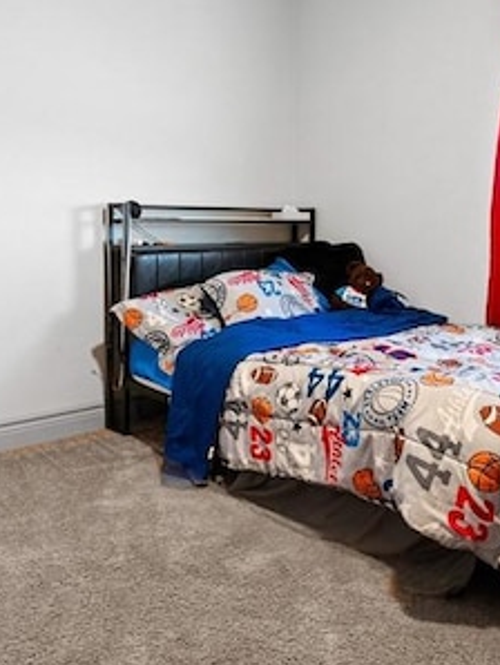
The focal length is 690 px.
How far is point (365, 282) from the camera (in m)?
3.467
